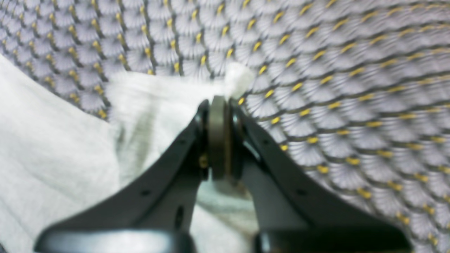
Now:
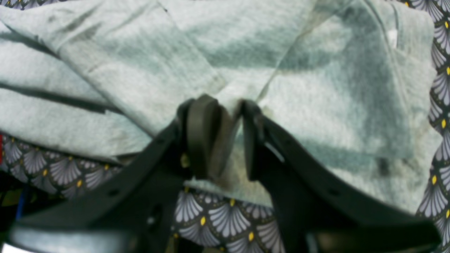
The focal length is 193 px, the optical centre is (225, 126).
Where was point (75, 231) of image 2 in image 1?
on the gripper
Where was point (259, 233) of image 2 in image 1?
out of view
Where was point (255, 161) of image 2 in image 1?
on the gripper
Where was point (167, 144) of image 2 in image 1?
on the gripper
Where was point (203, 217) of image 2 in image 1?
out of view
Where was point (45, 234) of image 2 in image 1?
on the gripper
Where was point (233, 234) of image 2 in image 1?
out of view
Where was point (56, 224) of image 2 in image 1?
on the gripper
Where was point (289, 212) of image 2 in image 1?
on the gripper
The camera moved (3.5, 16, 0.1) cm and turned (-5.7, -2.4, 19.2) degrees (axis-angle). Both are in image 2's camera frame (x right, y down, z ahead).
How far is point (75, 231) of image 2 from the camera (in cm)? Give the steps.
Match in image 1: it moves with the camera, so can't triangulate
Depth by eye ~ 4.1 cm
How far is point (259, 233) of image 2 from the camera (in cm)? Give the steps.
Match in image 1: out of view, so can't triangulate
Depth by eye ~ 14.1 cm
